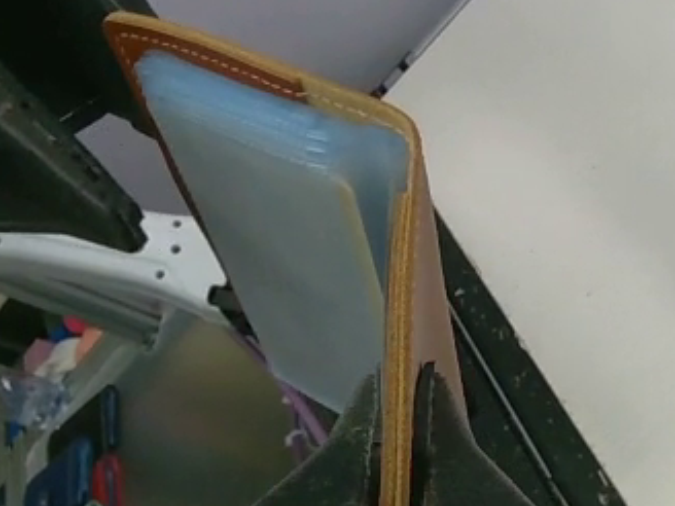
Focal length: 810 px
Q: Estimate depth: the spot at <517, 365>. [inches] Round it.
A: Approx. 20 in.
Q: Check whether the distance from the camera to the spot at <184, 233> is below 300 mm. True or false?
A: False.
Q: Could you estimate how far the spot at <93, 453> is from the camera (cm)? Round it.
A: Approx. 83 cm.
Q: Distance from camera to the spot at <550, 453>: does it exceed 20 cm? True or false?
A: True.
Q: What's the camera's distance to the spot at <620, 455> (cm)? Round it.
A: Approx. 43 cm.
